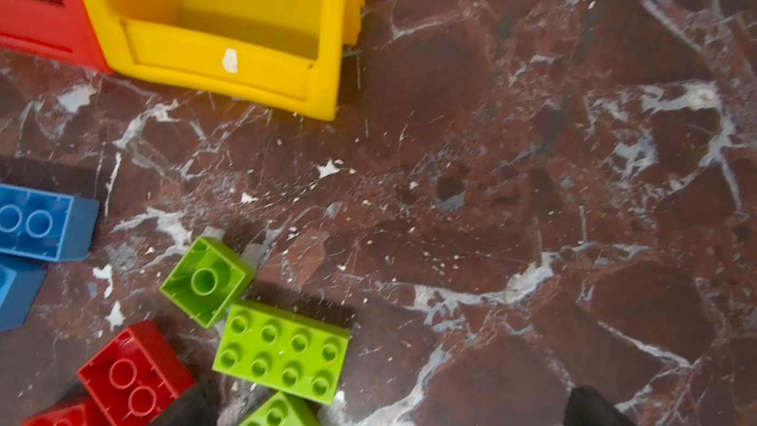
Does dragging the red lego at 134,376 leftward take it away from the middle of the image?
Yes
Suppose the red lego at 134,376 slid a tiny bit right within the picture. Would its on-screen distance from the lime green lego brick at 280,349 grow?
No
